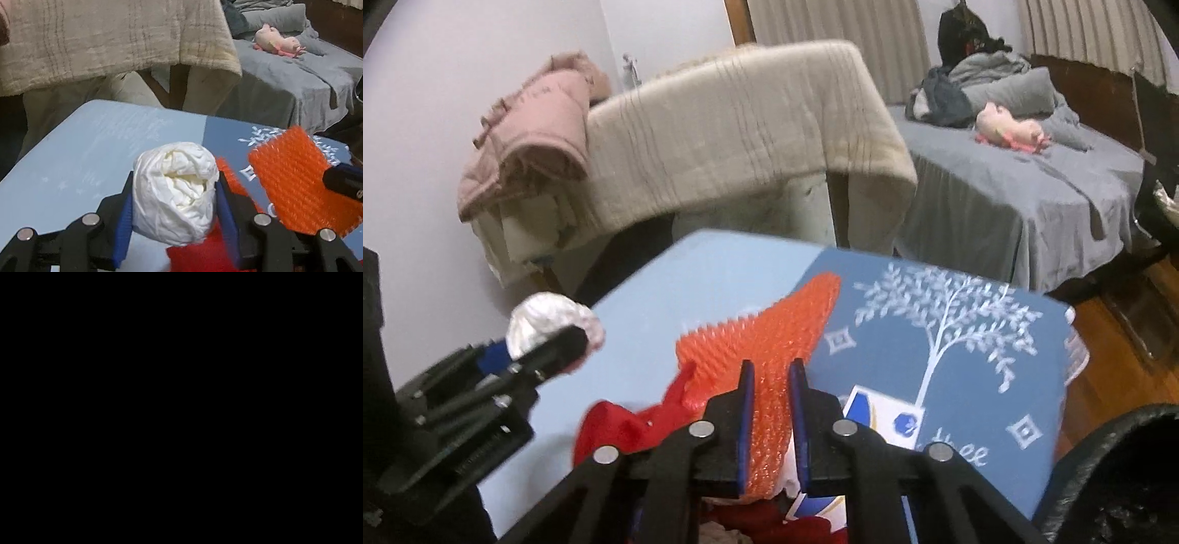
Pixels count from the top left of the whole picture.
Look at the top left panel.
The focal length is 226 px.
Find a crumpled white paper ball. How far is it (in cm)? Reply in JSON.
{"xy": [175, 195], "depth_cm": 10.0}
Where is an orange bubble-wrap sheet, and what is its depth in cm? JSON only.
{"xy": [296, 180], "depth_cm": 16.8}
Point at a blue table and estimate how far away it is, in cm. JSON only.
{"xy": [73, 176], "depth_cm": 29.4}
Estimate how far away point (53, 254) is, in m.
0.061
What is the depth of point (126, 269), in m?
0.191
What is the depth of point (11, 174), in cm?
27.9
